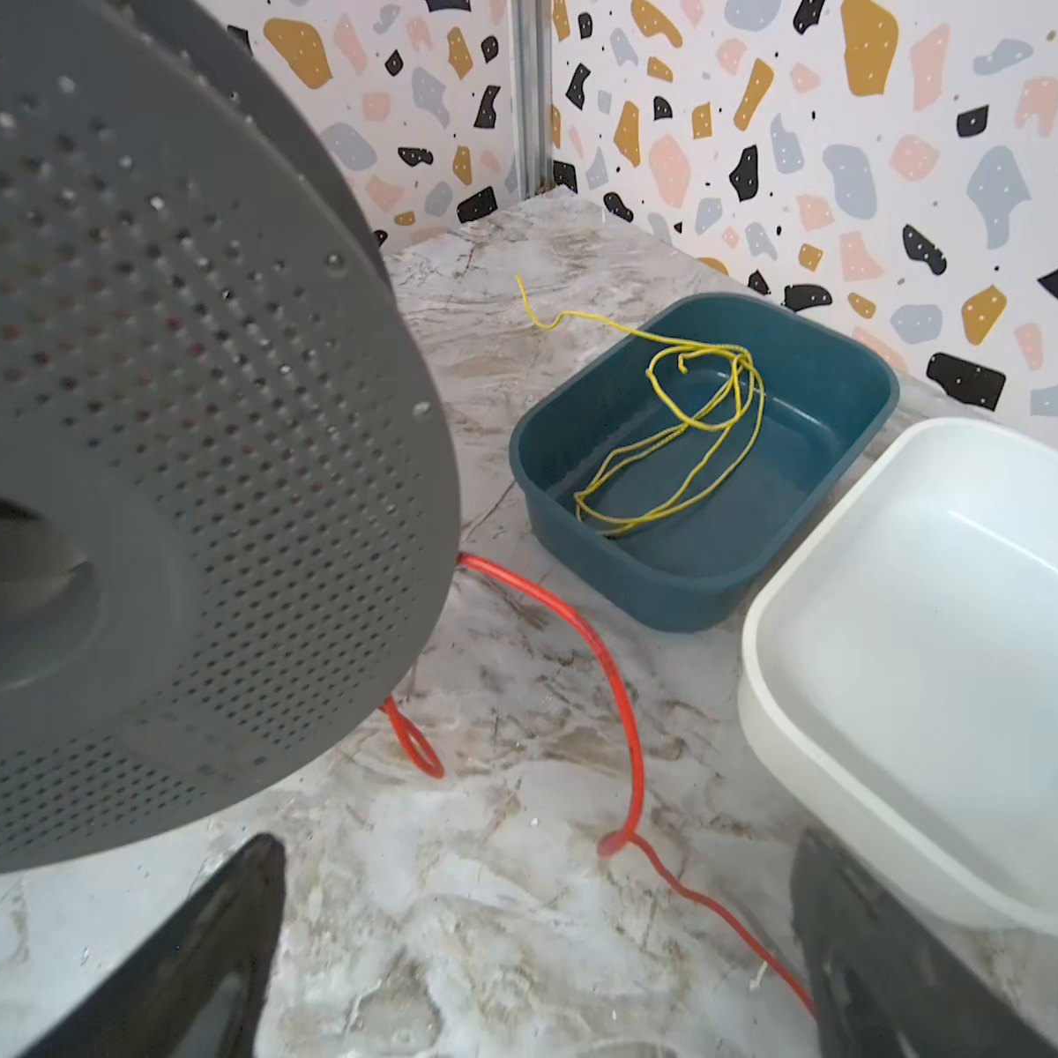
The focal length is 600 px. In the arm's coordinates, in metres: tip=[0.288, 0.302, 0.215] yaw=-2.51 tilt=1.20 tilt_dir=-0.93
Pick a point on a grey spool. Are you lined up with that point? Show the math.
Grey spool: pixel (50, 302)
Going straight down, the gripper lands at: (547, 1007)
Offset right in the picture ≈ -0.064 m
Offset up in the picture ≈ 0.051 m
Picture right, in the arm's axes = (cos(yaw), sin(yaw)) = (cos(-2.51), sin(-2.51)) = (-0.807, -0.590)
Picture up, in the arm's axes = (-sin(yaw), cos(yaw)) = (0.590, -0.807)
Move = offset right · picture right + offset up · picture up = -0.064 · (-0.807, -0.590) + 0.051 · (0.590, -0.807) = (0.082, -0.003) m
Target = tip + move = (0.288, 0.302) + (0.082, -0.003) = (0.370, 0.299) m
Distance to move = √(0.082² + (-0.003)²) = 0.082 m
Lined up (within 0.02 m)? 0.082 ≥ 0.02, so no
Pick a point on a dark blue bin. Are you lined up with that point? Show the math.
Dark blue bin: pixel (814, 387)
Going straight down, the gripper lands at: (547, 1007)
Offset right in the picture ≈ 0.200 m
Offset up in the picture ≈ 0.329 m
Picture right, in the arm's axes = (cos(yaw), sin(yaw)) = (cos(-2.51), sin(-2.51)) = (-0.807, -0.590)
Picture up, in the arm's axes = (-sin(yaw), cos(yaw)) = (0.590, -0.807)
Move = offset right · picture right + offset up · picture up = 0.200 · (-0.807, -0.590) + 0.329 · (0.590, -0.807) = (0.033, -0.384) m
Target = tip + move = (0.288, 0.302) + (0.033, -0.384) = (0.321, -0.082) m
Distance to move = √(0.033² + (-0.384)²) = 0.385 m
Lined up (within 0.02 m)? 0.385 ≥ 0.02, so no
